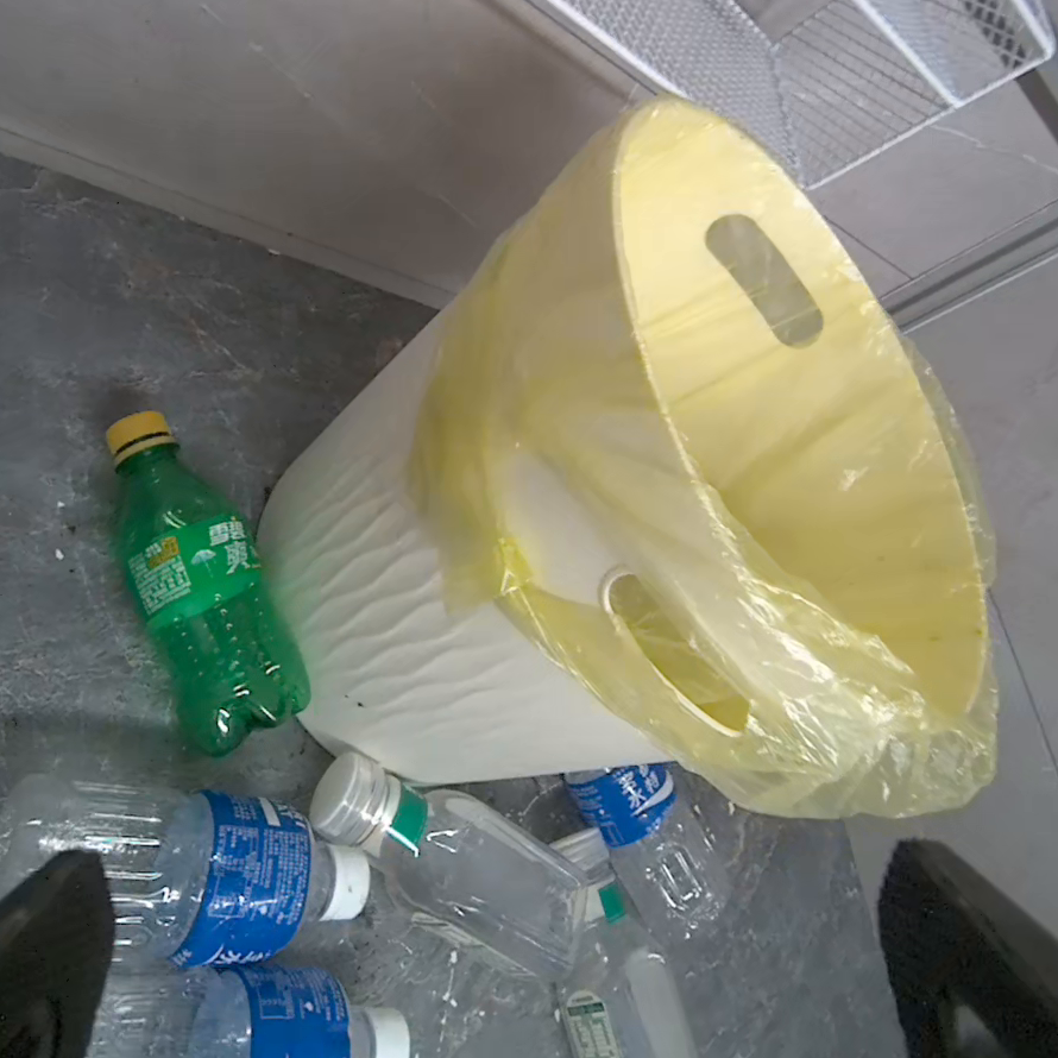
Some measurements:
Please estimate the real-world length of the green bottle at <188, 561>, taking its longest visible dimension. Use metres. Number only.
0.156
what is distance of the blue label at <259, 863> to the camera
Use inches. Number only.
13.4
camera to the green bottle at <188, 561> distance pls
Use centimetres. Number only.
37.5
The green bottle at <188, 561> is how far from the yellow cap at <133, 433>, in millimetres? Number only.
72
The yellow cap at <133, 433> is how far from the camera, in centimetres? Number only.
40.0
